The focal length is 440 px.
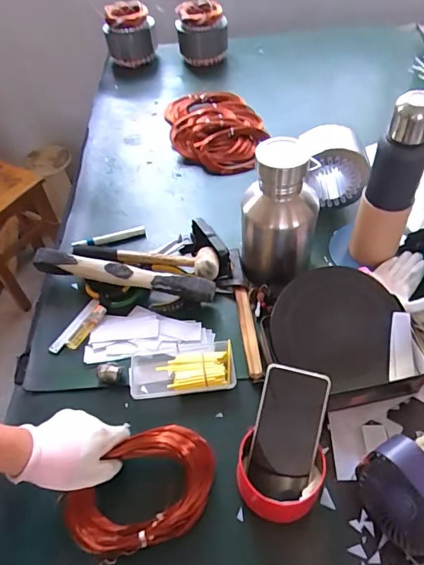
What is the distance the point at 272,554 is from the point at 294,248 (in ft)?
1.384

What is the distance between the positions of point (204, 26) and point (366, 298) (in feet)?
3.124

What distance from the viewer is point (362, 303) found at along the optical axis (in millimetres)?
656

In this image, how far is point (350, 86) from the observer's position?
145.9 centimetres

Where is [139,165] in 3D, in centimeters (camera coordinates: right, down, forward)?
(-17.0, -27.5, 102.8)

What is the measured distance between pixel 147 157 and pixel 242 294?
0.479 metres

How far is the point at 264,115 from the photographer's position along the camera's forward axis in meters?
1.478

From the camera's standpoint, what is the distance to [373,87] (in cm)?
146.9

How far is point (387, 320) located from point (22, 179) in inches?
54.29

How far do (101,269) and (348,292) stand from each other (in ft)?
1.339

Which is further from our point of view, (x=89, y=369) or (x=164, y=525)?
(x=89, y=369)

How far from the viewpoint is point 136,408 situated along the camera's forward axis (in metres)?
0.656

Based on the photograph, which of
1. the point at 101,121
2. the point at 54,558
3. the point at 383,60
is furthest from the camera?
the point at 383,60

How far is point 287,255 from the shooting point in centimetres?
71.9

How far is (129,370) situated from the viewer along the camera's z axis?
2.242 feet

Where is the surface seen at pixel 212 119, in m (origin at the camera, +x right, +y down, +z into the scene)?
(0.001, -0.397, 1.068)

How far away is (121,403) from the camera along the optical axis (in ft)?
2.168

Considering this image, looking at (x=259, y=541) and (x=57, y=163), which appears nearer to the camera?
(x=259, y=541)

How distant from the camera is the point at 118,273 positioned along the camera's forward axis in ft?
2.428

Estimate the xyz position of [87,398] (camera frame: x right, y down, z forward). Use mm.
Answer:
(-189, 176, 671)

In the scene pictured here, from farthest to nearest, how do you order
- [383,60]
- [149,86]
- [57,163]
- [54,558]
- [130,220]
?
[57,163]
[383,60]
[149,86]
[130,220]
[54,558]

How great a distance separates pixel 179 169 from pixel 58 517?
73.5 cm

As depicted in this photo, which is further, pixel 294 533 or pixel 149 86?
pixel 149 86
